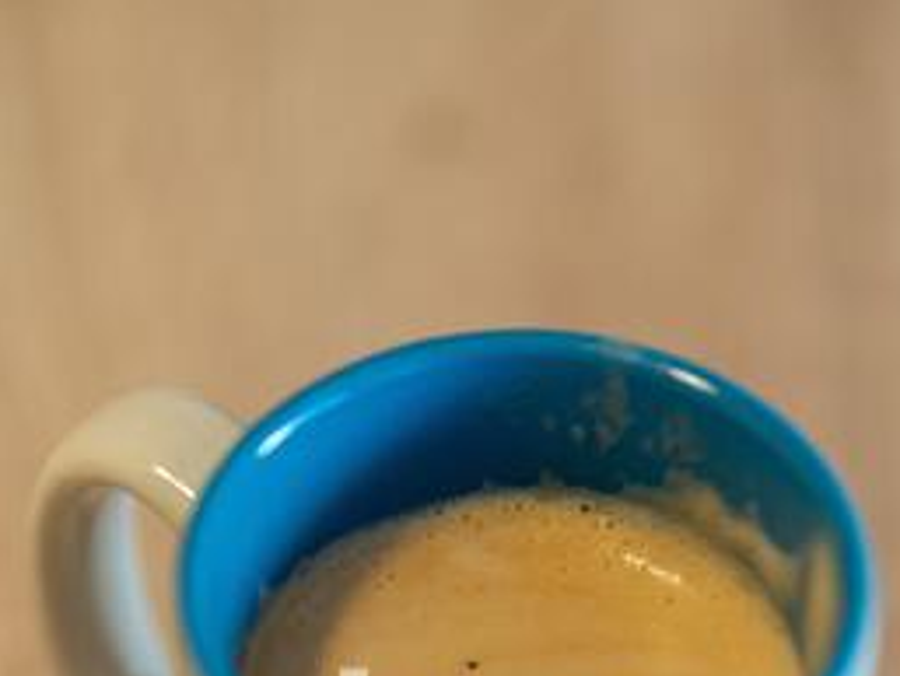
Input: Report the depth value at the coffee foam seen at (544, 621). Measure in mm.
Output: Around 490 mm.
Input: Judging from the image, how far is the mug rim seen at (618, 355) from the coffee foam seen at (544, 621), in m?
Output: Around 0.035 m.
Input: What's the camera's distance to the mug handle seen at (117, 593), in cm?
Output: Around 52.4 cm.
